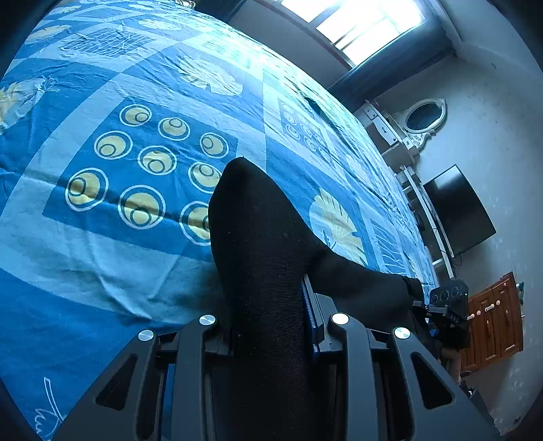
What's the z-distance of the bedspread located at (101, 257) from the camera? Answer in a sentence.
From the lens, the bedspread located at (101, 257) is about 0.086 metres away.
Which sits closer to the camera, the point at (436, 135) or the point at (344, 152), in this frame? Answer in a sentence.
For the point at (436, 135) versus the point at (344, 152), closer to the camera is the point at (344, 152).
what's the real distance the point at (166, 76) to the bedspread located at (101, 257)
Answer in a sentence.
Taking depth into account, the point at (166, 76) and the bedspread located at (101, 257) are 0.249 metres apart.
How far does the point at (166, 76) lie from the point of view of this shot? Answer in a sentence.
Relative to the camera, the point at (166, 76) sits at a depth of 0.196 metres.
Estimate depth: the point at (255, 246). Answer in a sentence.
The point at (255, 246) appears at a camera distance of 0.091 metres.
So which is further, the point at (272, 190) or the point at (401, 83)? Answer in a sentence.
Of the point at (272, 190) and the point at (401, 83), the one farther from the camera is the point at (401, 83).
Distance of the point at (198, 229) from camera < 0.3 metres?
yes
